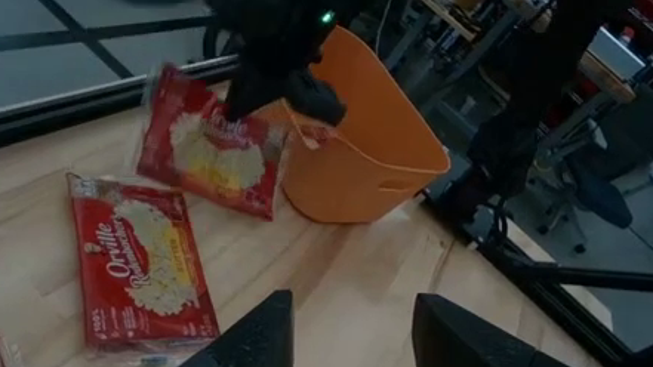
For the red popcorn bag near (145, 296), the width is 9.8 cm.
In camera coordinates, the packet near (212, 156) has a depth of 44.3 cm.
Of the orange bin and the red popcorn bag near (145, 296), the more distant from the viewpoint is the orange bin.
